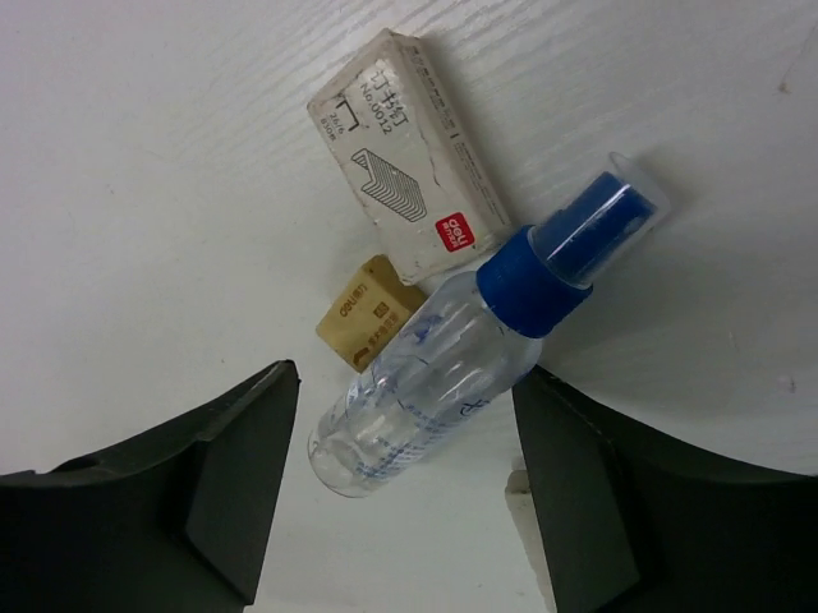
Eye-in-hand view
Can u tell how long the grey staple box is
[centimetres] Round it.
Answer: 6
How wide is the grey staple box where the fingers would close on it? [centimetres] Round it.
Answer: 3
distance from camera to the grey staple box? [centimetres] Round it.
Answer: 12
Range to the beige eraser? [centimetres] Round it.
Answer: 15
